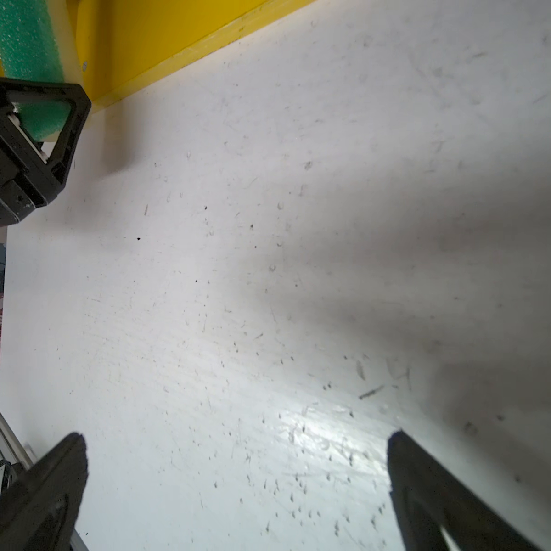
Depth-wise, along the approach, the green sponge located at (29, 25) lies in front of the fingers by 0.191 m.
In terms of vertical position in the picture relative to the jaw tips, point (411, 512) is further down.
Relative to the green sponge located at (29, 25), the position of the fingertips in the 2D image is lower.
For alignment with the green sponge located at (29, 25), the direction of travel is left.
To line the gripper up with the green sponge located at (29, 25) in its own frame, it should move 0.142 m left and 0.134 m up.
